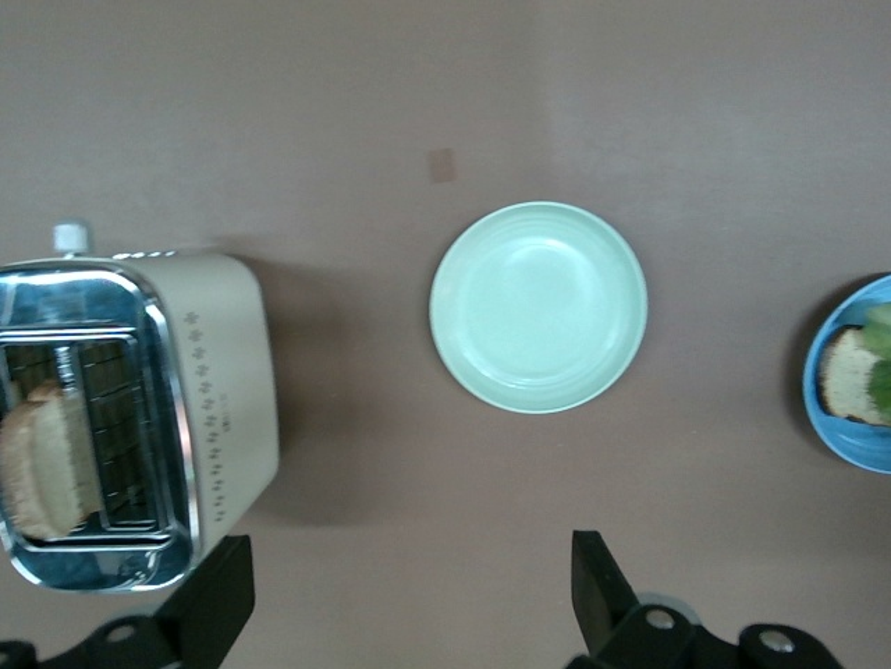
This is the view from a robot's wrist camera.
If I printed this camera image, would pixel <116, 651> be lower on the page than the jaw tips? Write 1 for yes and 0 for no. 1
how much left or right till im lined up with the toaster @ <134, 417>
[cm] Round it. left 22 cm
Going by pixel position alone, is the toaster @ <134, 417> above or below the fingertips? above
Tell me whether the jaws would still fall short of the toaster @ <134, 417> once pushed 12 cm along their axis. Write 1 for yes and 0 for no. 1
